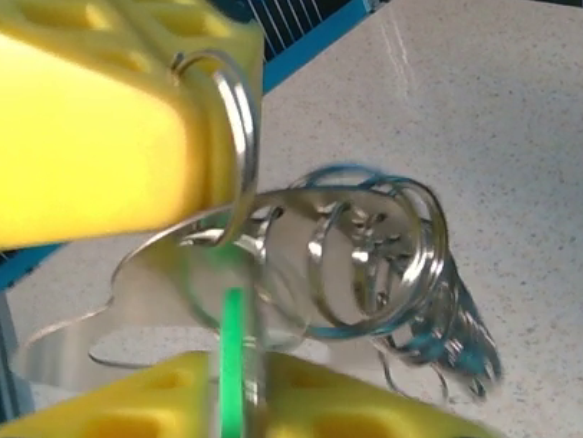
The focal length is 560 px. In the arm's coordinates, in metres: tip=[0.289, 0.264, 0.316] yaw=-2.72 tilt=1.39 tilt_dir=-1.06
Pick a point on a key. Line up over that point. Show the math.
Key: at (233, 355)
Where the gripper would land: (235, 380)
Error right in the picture ≈ 0.008 m
Error up in the picture ≈ -0.009 m (as if seen from straight overhead; perspective puts the point's pixel above the landing spot)
Picture right, in the arm's axes = (cos(yaw), sin(yaw)) = (cos(-2.72), sin(-2.72)) = (-0.912, -0.409)
Picture up, in the arm's axes = (-sin(yaw), cos(yaw)) = (0.409, -0.912)
Move = error right × picture right + error up × picture up = 0.008 × (-0.912, -0.409) + (-0.009) × (0.409, -0.912) = (-0.011, 0.005) m
Goal = tip + move = (0.289, 0.264) + (-0.011, 0.005) = (0.278, 0.269) m
Length of the move = √((-0.011)² + 0.005²) = 0.012 m
Lined up already (within 0.02 m)? 0.012 < 0.02, so yes
